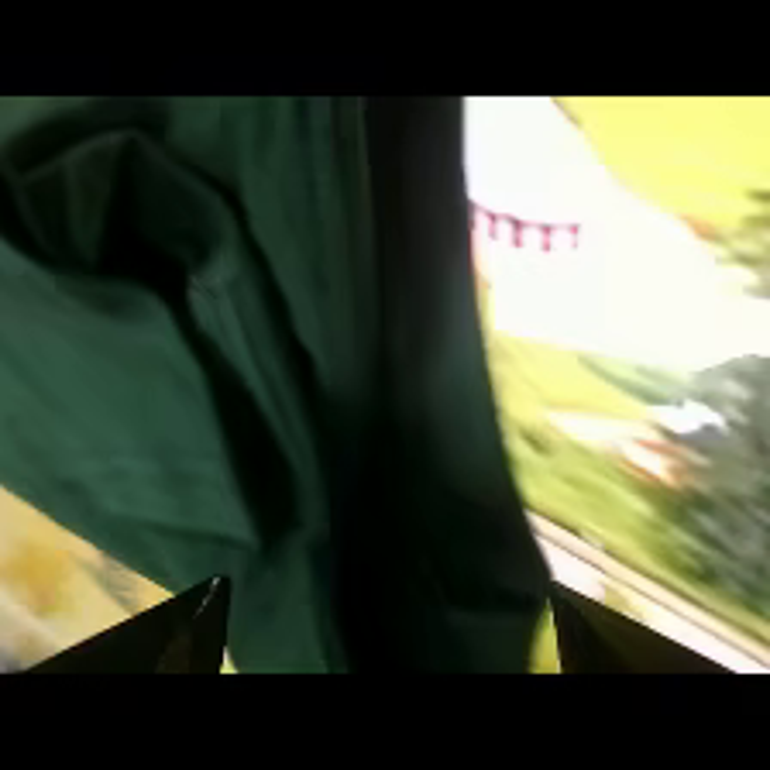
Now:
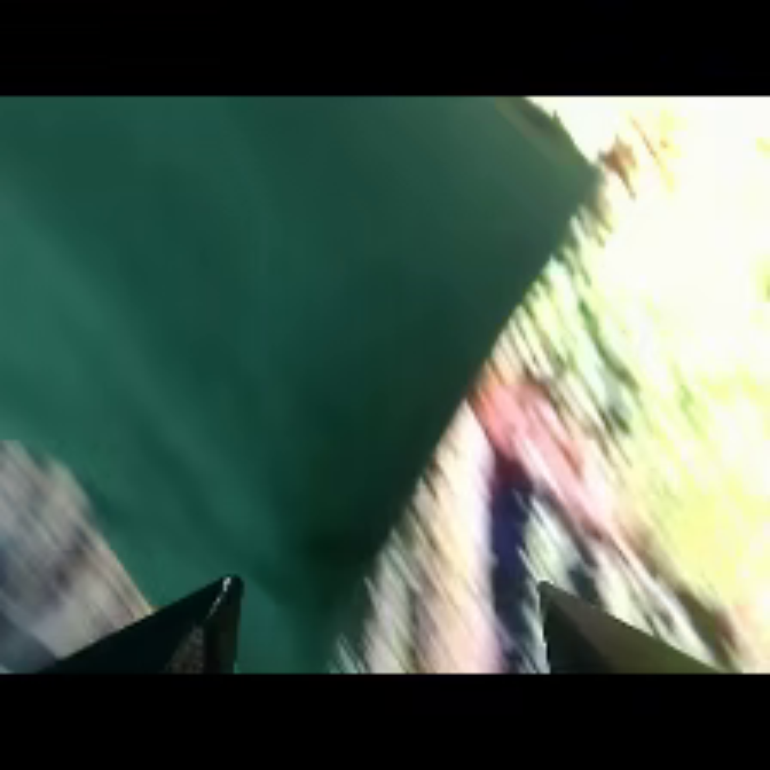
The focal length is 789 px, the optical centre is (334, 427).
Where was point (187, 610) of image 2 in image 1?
on the gripper
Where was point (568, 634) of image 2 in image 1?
on the gripper
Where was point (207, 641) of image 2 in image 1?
on the gripper
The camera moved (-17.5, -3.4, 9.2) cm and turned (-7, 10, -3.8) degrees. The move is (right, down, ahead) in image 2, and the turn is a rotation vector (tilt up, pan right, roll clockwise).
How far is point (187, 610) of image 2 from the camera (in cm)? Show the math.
Match in image 1: it moves with the camera, so can't triangulate
Depth by eye ≈ 16.8 cm
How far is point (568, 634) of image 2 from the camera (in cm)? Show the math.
Match in image 1: it moves with the camera, so can't triangulate
Depth by eye ≈ 16.8 cm
